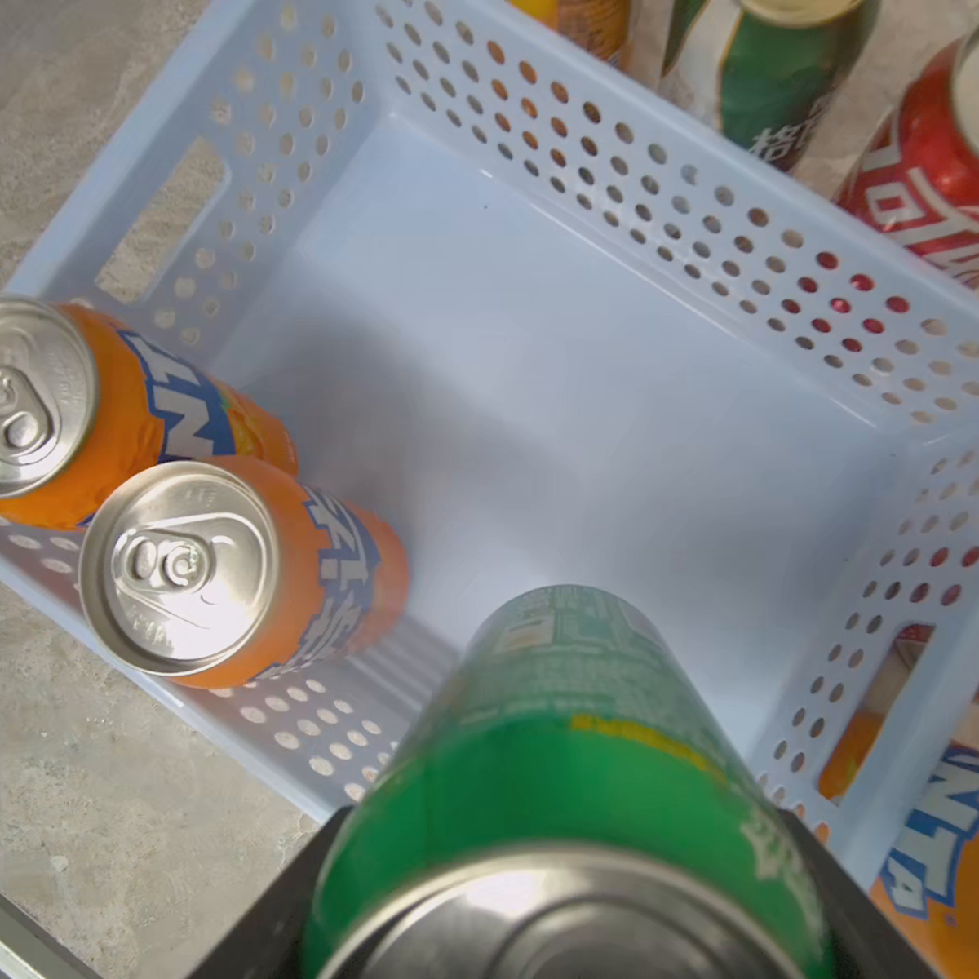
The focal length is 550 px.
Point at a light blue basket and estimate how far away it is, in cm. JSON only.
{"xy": [574, 344], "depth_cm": 27.2}
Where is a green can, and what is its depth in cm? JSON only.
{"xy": [759, 59], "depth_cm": 17.1}
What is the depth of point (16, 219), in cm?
28.9
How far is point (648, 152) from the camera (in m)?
0.21
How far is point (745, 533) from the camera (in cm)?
26.1
